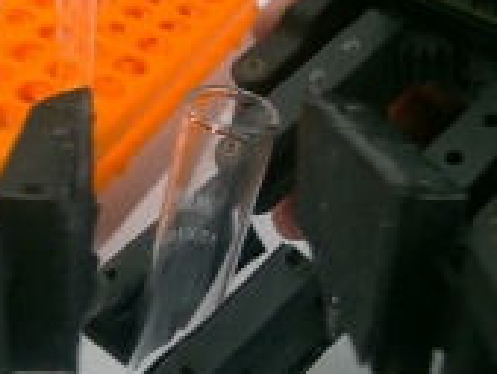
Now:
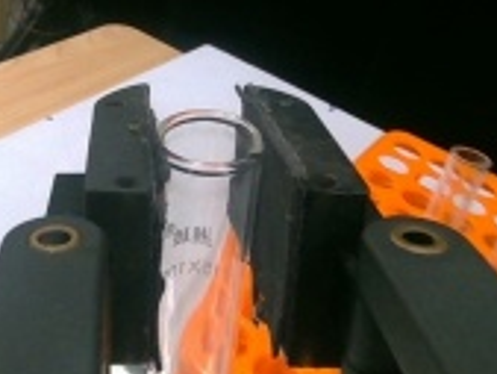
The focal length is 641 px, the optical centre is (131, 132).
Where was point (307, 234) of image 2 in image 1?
on the gripper
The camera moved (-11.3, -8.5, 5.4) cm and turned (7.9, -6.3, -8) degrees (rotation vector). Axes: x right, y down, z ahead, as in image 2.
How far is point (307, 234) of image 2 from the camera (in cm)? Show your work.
Same point in image 1: it moves with the camera, so can't triangulate
Estimated depth ≈ 7.9 cm
